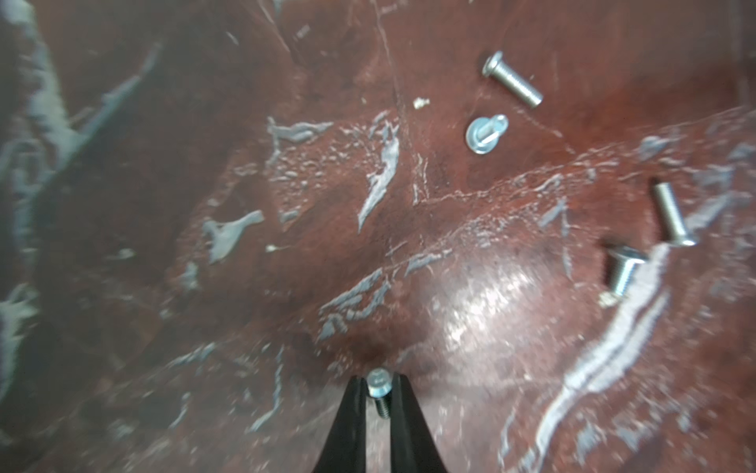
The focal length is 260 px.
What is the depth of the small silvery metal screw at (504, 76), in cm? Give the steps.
Actual size ~ 2.3 cm
Opposite edges: (488, 59), (534, 107)
Size in the image = sqrt((534 - 488)**2 + (107 - 59)**2) = 66 px
Depth = focal length * actual size / size in the image = 260 * 2.3 / 66 = 9.1 cm
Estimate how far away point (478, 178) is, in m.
0.098
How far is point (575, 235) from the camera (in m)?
0.100
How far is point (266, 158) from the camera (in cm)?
9.8
